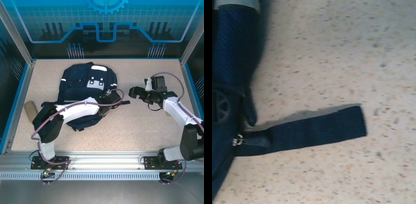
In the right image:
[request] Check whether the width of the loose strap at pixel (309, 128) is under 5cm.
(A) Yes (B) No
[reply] A
